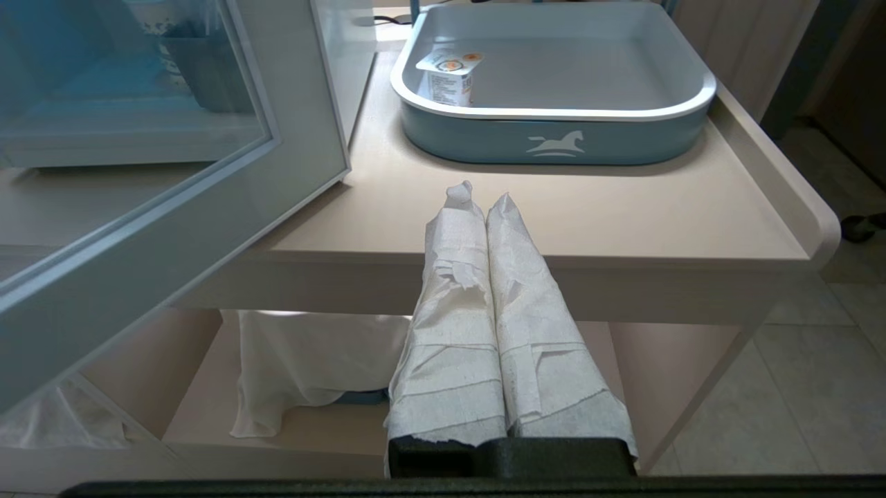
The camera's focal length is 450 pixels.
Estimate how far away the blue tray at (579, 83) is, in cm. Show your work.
Real size ≈ 33.9 cm
Edges: (393, 87), (716, 81)
Size in the image = √((716 - 393)² + (87 - 81)²) = 323 px
Distance = focal length · real size / size in the image = 450 · 33.9 / 323 = 47.2 cm
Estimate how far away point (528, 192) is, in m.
0.437
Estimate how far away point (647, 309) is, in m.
0.430
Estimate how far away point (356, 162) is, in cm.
48.1
